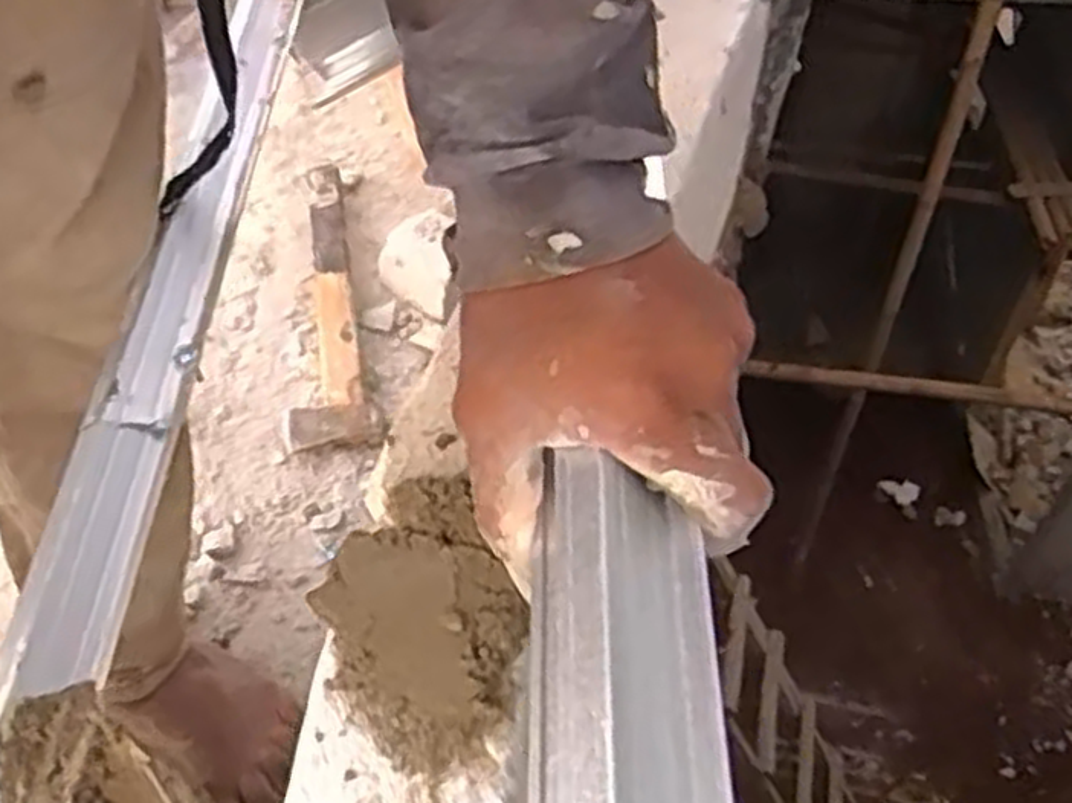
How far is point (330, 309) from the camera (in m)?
1.050
